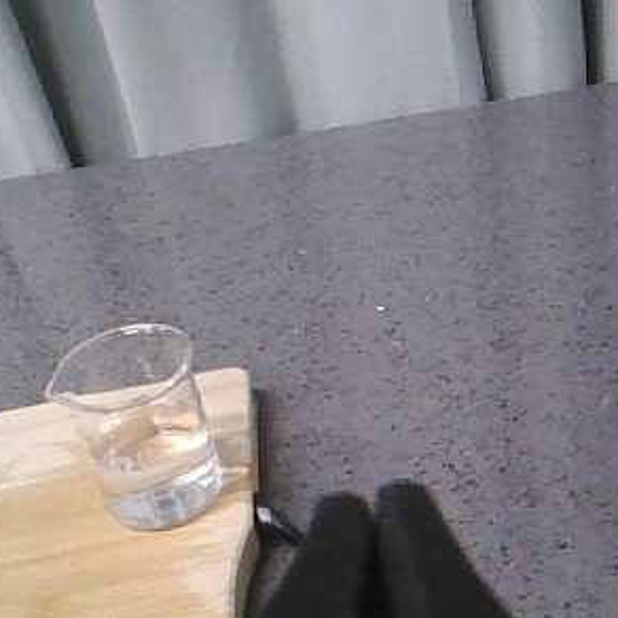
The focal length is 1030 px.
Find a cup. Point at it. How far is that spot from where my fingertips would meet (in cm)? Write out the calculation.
Where the fingertips would meet: pixel (388, 564), depth ≈ 11.7 cm
Cup: pixel (128, 390), depth ≈ 36.7 cm
Ahead = object depth − fingertip depth = 36.7 − 11.7 = 25.0 cm
Right of the fingertips ≈ -9.1 cm
Down from the fingertips ≈ 0.6 cm
Straight-line distance = √(ahead² + right² + down²) = √(25.0² + (-9.1)² + 0.6²) = 26.6 cm
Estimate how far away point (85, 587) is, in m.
0.360
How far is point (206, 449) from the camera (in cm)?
38.0
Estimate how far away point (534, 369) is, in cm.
45.7
